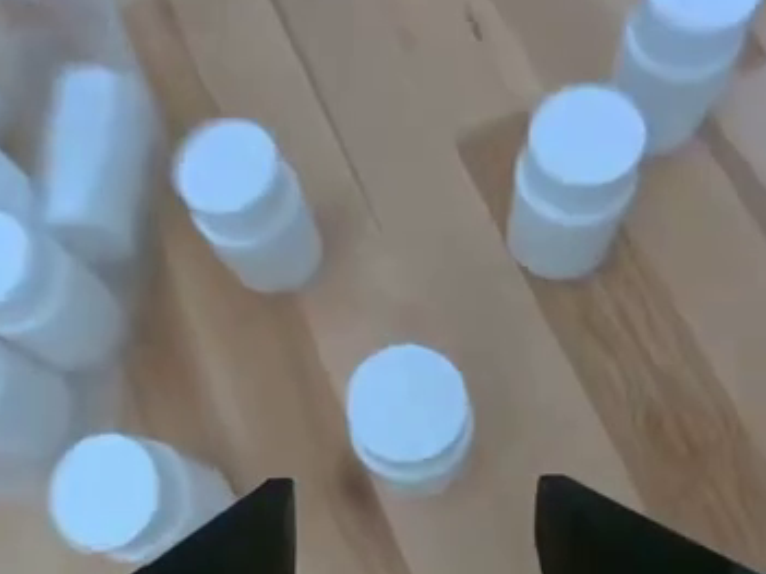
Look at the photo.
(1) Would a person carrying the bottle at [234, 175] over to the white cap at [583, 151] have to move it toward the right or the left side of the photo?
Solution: right
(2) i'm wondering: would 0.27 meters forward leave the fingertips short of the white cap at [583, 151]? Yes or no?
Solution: no
